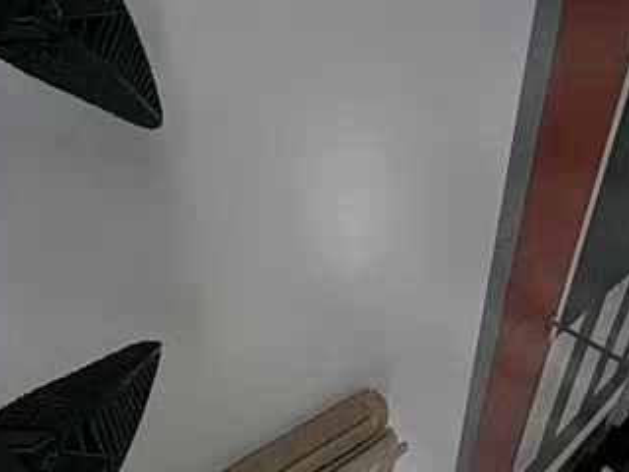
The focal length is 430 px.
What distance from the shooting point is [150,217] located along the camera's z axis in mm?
228

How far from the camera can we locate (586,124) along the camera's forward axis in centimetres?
225.8

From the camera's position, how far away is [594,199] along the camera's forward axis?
2.737 metres

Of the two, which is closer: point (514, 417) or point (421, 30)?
point (421, 30)

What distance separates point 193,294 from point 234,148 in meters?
0.092

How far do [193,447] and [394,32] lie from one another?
323 mm

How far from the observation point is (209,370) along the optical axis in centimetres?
29.6

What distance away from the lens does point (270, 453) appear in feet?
1.181

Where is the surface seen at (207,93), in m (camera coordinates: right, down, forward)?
(-0.055, -0.073, 0.220)

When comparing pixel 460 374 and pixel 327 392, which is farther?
pixel 460 374

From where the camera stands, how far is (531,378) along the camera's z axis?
344.3 centimetres

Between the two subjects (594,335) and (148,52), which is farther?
(594,335)

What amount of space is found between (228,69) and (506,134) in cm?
28.0

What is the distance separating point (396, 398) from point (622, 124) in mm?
2880

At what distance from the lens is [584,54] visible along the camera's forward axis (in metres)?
1.957

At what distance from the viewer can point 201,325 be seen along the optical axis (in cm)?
27.6

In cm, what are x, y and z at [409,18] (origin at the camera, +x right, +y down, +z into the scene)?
(6.3, -14.2, 27.5)

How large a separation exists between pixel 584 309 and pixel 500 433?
4.214ft

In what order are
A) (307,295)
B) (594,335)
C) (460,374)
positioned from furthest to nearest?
1. (594,335)
2. (460,374)
3. (307,295)

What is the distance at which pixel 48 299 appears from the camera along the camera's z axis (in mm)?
215

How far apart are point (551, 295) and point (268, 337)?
319.6cm

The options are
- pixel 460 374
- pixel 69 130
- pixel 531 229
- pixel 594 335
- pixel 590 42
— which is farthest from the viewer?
pixel 594 335

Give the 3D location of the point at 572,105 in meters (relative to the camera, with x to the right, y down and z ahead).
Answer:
(1.307, -0.661, 2.086)
